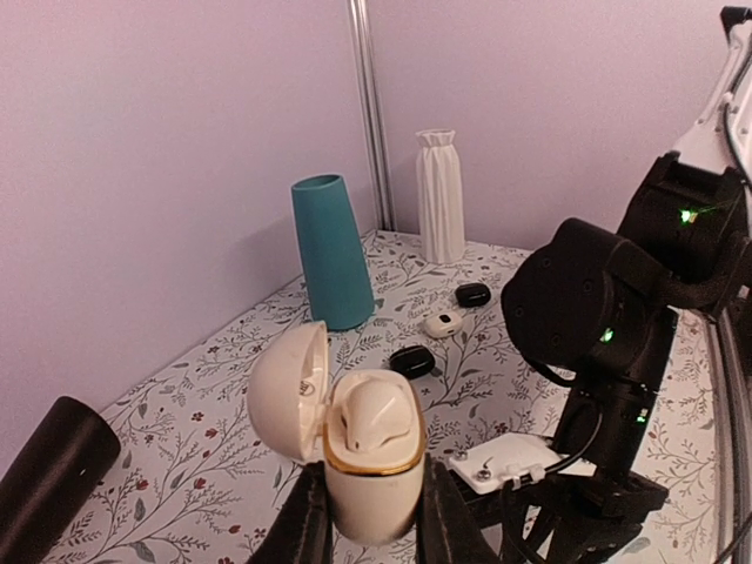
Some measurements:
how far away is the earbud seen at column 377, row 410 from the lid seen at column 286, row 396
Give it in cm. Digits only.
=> 1.9
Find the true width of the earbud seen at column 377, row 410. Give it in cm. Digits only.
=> 1.4
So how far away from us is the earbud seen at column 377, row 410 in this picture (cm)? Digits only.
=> 7.8
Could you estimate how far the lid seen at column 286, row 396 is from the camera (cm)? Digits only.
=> 7.5
